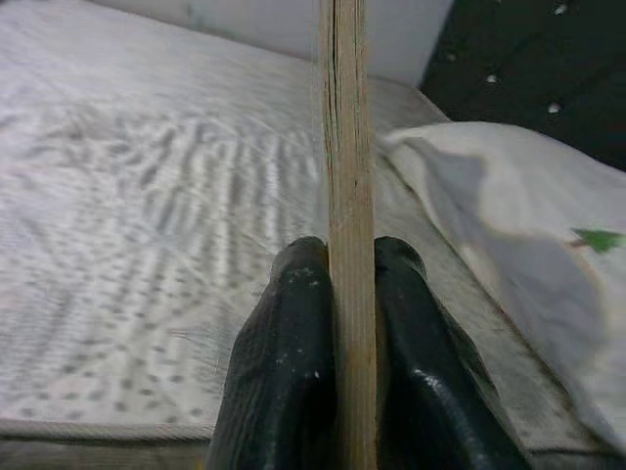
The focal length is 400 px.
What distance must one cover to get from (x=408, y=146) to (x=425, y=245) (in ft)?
0.68

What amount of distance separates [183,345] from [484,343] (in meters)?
0.33

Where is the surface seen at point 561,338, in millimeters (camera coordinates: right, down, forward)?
(244, 104, 393)

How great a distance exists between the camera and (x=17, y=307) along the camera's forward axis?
331mm

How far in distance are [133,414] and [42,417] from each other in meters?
0.06

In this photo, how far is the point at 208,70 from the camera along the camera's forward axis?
0.99 metres

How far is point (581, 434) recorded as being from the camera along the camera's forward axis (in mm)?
386

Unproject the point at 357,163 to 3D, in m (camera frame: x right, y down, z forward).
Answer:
(0.008, -0.013, 0.075)

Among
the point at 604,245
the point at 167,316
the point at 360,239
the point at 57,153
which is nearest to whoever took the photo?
the point at 360,239

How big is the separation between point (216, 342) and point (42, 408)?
0.13 metres

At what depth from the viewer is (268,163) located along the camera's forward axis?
2.203ft

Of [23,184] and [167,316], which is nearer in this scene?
[167,316]

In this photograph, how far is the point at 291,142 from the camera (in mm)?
768

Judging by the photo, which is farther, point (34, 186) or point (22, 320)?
point (34, 186)

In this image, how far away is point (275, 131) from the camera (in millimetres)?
786

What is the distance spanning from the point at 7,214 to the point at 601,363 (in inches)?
23.54

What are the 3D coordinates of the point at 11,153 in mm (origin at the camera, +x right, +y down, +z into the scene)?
(-387, -101, 502)

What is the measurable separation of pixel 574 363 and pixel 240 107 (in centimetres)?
73.4

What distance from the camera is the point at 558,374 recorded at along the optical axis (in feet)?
1.31

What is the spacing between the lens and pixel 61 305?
0.34m

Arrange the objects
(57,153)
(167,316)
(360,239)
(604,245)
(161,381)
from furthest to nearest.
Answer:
(57,153), (604,245), (167,316), (161,381), (360,239)

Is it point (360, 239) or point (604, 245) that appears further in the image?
point (604, 245)

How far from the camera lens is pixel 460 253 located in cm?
57.9
